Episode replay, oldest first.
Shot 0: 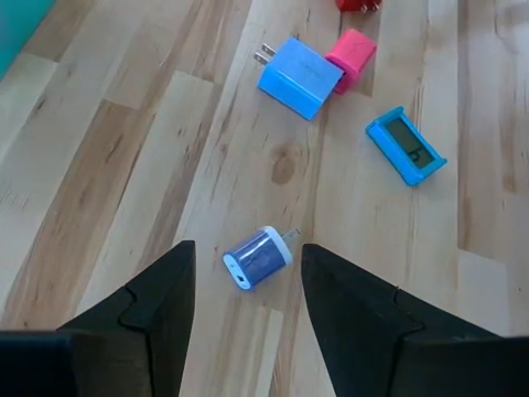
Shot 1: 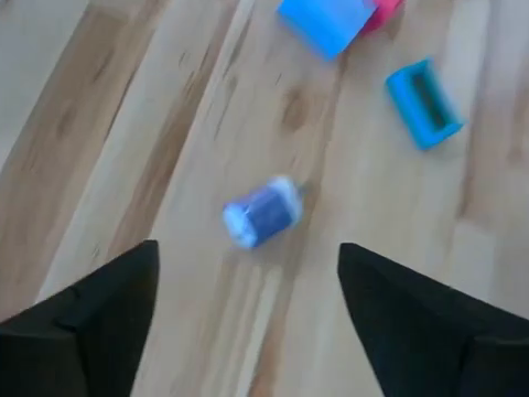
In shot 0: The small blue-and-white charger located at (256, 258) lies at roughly 22.7 centimeters from the camera.
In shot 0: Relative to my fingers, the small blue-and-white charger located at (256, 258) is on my right.
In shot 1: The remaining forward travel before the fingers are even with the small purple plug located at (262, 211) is 9.3 centimeters.
